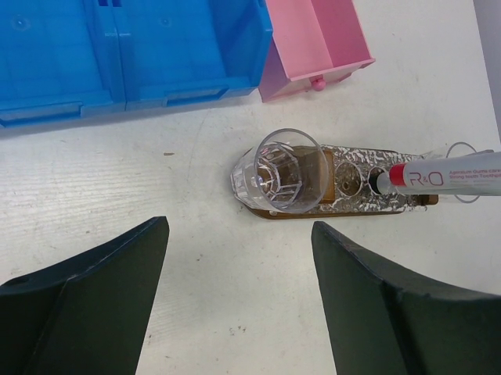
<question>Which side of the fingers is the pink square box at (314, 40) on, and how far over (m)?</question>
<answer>Something like 0.099 meters right.</answer>
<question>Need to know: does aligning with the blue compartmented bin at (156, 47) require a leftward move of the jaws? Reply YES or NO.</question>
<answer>YES</answer>
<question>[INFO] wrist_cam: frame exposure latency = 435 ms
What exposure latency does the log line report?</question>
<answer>435 ms</answer>
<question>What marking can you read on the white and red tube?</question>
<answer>The letters "ROI" or similar</answer>
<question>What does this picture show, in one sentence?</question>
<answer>It shows a gripper above a light tabletop with a clear cup and a tube on a narrow rack, near a blue bin and a pink container.</answer>
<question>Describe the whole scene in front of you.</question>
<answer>Two dark gripper fingers reach in from the bottom over a pale, speckled surface. A clear cup sits on one end of a narrow rack, and a white and red tube rests at the rack's other end. A blue divided bin and a pink container stand along the top.</answer>
